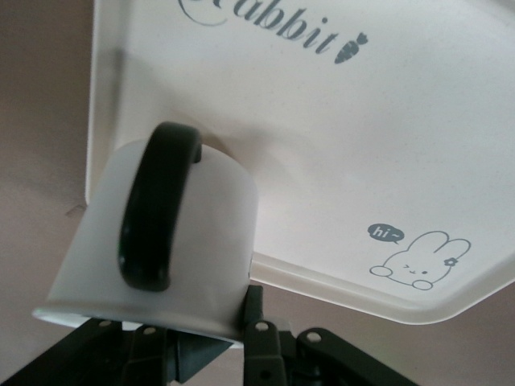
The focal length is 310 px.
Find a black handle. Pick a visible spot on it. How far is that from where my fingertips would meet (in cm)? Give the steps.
Where the fingertips would meet: pixel (240, 314), depth ≈ 16.4 cm
Black handle: pixel (174, 146), depth ≈ 11.5 cm
Ahead = object depth − fingertip depth = 11.5 − 16.4 = -4.9 cm
Right of the fingertips ≈ -2.1 cm
Down from the fingertips ≈ -8.1 cm
Distance = √(ahead² + right² + down²) = √((-4.9)² + (-2.1)² + (-8.1)²) = 9.7 cm
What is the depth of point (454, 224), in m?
0.211
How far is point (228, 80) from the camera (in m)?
0.158
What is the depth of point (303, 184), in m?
0.198
